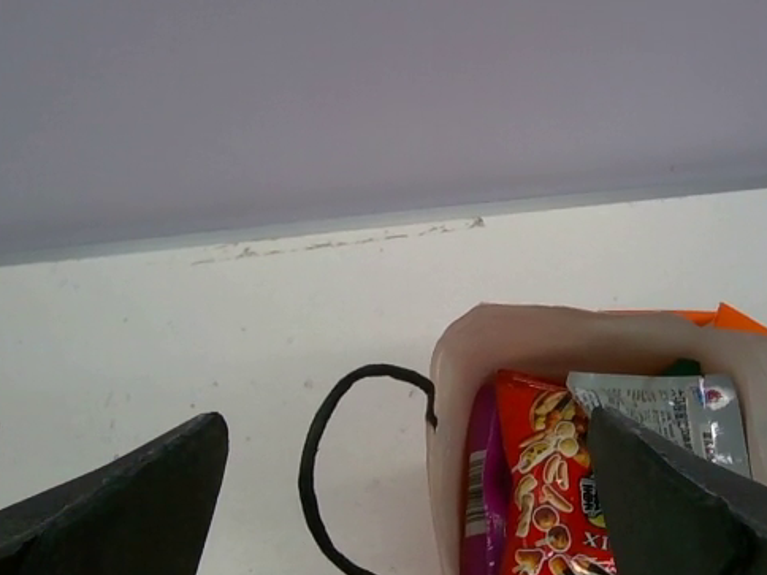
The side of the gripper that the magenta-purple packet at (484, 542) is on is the right.
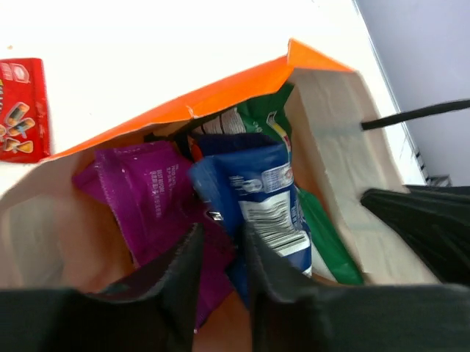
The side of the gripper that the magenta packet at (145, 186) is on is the left.
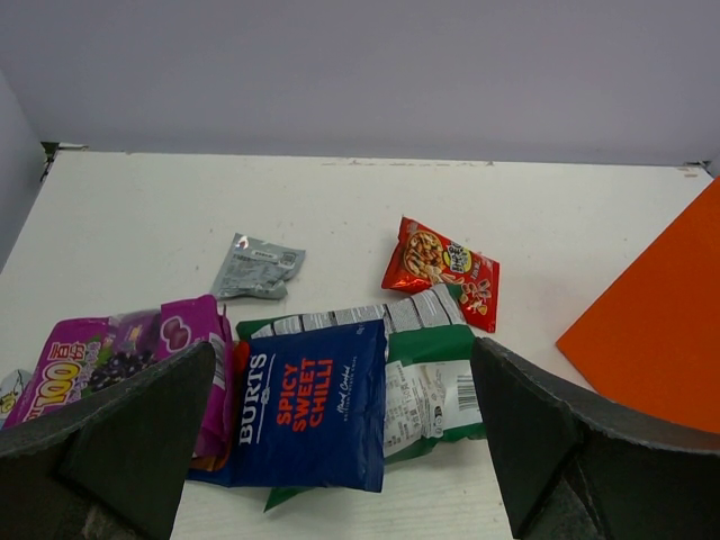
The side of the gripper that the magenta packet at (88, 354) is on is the left.
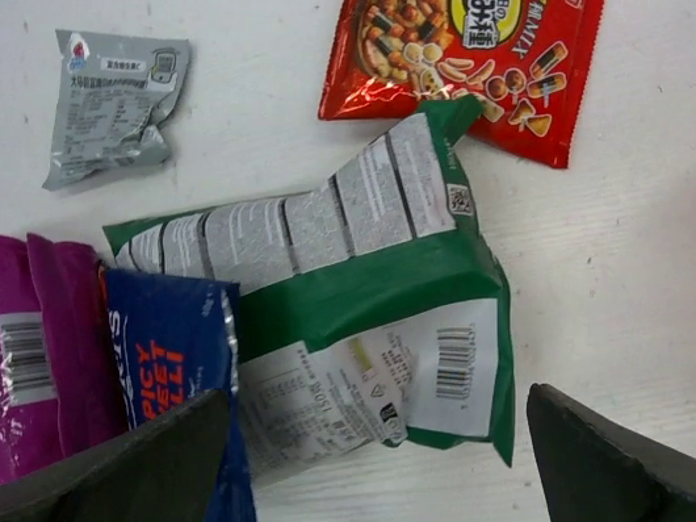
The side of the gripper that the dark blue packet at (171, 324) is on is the left.
